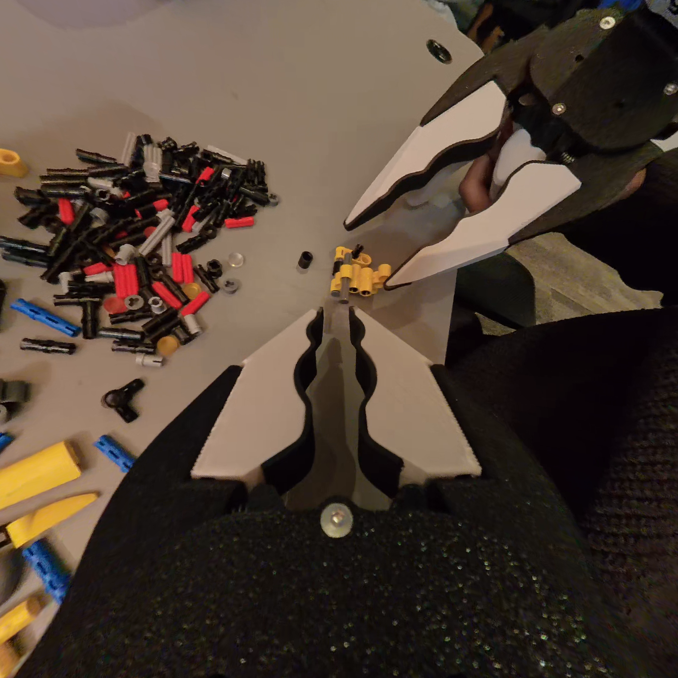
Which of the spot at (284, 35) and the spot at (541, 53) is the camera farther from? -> The spot at (284, 35) is the more distant one.
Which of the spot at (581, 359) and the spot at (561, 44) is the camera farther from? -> The spot at (581, 359) is the more distant one.
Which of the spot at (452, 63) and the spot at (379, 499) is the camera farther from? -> The spot at (452, 63) is the more distant one.
